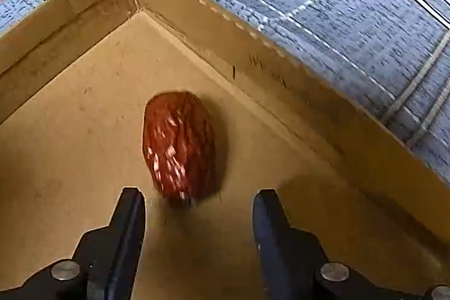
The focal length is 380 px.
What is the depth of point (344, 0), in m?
0.185
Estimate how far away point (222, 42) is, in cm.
15.1
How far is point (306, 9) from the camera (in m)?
0.184
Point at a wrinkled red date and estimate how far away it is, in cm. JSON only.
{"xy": [179, 138], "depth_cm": 13.2}
